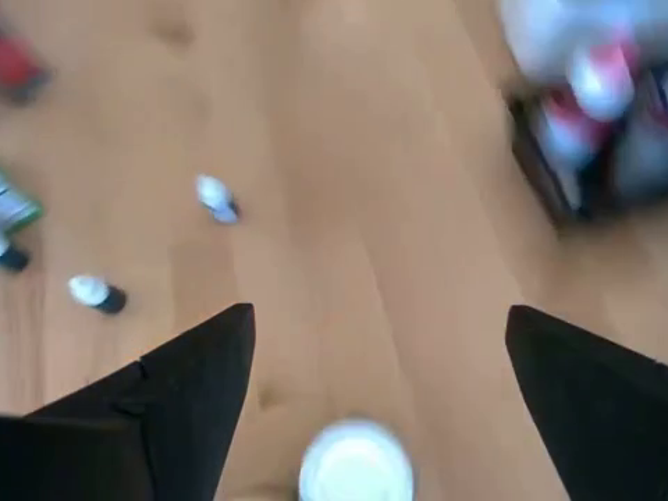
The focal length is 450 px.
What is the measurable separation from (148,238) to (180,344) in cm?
28.5

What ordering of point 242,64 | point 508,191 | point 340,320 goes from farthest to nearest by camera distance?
1. point 242,64
2. point 508,191
3. point 340,320

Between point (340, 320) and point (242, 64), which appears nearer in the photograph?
point (340, 320)

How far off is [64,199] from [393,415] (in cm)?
30.0

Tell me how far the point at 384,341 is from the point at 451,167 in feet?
0.47

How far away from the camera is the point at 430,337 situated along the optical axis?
29.9cm

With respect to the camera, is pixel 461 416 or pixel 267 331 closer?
pixel 461 416

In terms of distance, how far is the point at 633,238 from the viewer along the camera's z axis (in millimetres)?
313

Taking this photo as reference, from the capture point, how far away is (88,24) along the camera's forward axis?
0.43 m

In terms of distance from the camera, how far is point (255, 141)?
14.51 inches

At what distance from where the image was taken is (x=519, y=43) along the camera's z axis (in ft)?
1.19

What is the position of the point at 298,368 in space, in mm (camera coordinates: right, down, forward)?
(-23, 77, 298)

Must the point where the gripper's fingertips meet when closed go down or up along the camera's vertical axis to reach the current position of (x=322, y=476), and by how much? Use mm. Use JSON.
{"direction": "down", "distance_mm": 70}

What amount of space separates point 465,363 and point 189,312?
190 millimetres

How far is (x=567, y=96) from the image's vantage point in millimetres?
270

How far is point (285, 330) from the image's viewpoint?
12.14 inches

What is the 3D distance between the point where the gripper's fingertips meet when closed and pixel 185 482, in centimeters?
5.5

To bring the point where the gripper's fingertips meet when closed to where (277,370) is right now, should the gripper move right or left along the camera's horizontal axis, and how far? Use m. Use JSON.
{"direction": "left", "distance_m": 0.050}

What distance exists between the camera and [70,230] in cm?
35.0

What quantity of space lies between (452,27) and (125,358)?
0.38m

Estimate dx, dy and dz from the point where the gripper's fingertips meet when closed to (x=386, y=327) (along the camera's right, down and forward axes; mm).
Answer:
(22, 34, 195)

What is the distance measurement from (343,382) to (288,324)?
0.174ft

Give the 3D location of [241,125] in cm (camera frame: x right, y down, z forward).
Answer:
(-7.6, -10.3, 37.5)

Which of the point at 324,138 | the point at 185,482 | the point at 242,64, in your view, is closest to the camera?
the point at 185,482

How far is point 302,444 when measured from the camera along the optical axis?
281 mm

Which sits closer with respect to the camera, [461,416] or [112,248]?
[461,416]

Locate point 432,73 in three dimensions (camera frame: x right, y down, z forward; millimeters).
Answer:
(83, -151, 381)
